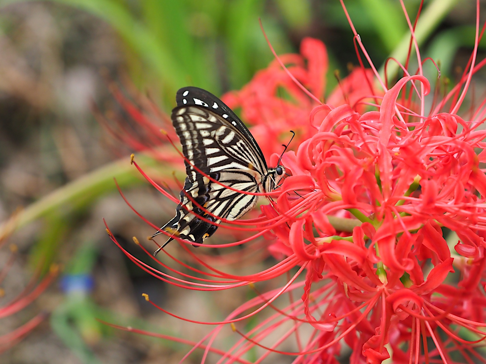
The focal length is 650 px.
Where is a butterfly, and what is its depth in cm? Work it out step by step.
Pixel: (212, 164)
Edges: (214, 95), (214, 232)
Size in the image = 232 - 95 = 137 px
Physical size ~ 5.8 cm
Depth = focal length * physical size / size in the image = 650 * 5.8 / 137 = 27.5 cm
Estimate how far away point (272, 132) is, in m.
0.338
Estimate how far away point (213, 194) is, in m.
0.278
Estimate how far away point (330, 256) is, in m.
0.215
